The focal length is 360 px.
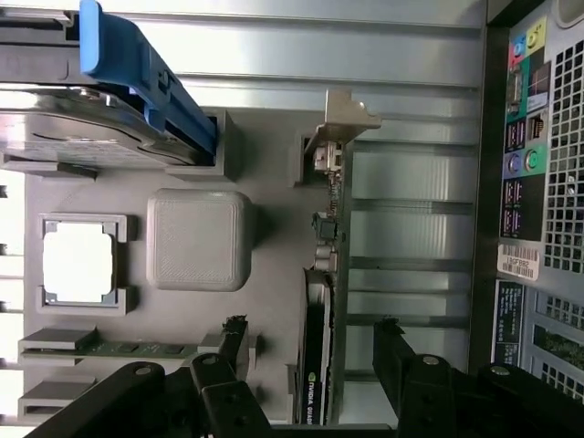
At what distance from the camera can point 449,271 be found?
0.243 metres

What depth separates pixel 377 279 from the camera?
0.803ft

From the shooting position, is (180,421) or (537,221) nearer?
(180,421)

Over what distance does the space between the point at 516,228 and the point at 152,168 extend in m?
0.226

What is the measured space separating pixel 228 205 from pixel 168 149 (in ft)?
0.251

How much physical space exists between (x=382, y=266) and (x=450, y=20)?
0.171 m

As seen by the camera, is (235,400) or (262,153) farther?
(262,153)

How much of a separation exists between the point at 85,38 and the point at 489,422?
13.0cm

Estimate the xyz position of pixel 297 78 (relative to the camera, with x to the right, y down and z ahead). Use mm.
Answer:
(5, -97, 239)

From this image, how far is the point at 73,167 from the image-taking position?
214 millimetres

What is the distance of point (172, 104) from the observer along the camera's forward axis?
0.126m

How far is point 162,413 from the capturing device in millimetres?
92

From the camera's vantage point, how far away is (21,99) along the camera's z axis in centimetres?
9.3

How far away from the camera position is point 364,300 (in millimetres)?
246

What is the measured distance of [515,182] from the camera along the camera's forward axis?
0.699 ft

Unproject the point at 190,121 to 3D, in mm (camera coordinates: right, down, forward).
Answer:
(-43, -43, 153)

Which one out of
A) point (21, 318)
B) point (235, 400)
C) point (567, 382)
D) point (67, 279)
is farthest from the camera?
point (21, 318)

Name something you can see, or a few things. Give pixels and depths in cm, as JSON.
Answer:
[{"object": "square chip", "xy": [80, 263], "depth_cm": 22.3}]
